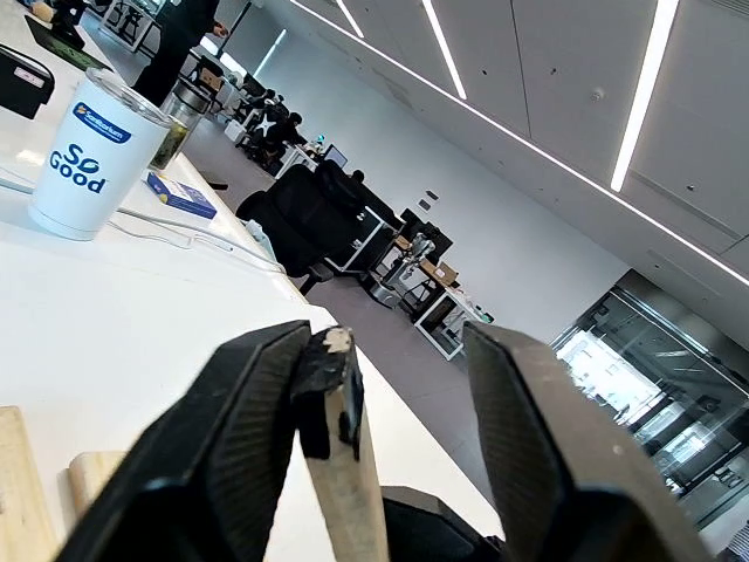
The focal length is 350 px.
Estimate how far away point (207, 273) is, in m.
0.553
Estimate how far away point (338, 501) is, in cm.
7.8
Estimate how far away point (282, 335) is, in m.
0.077
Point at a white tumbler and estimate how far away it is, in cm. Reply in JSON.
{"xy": [88, 158], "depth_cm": 35.9}
